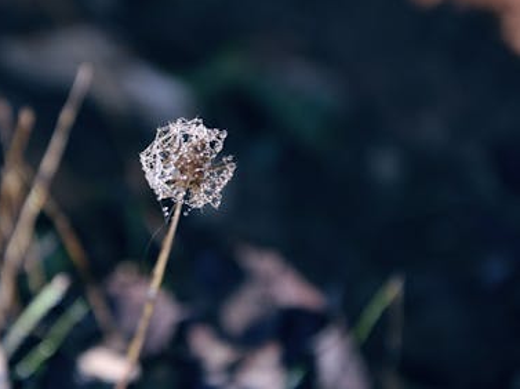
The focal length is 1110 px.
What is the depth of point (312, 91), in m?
0.279
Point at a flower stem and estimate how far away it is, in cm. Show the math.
Pixel: (151, 298)
Edge pixels: (123, 388), (181, 202)
Span in the image = sqrt((181 - 123)^2 + (388 - 202)^2) = 195 px
Actual span: about 3.0 cm
Depth = focal length * actual span / span in the image = 1110 * 3.0 / 195 = 17.1 cm
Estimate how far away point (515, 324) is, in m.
0.241
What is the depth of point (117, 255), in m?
0.236
